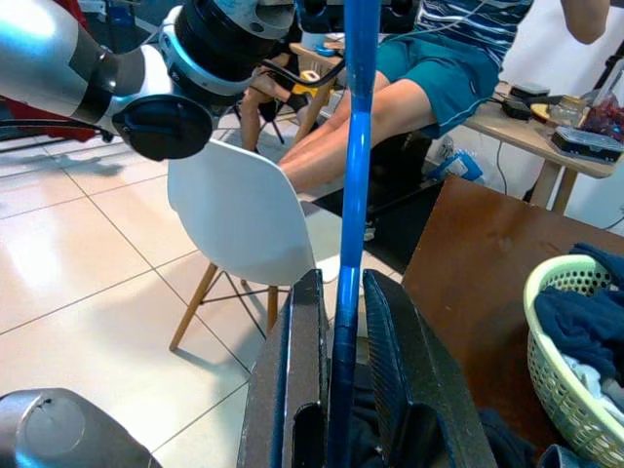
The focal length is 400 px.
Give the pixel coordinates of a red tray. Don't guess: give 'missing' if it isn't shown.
missing
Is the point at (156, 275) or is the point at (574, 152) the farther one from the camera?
The point at (156, 275)
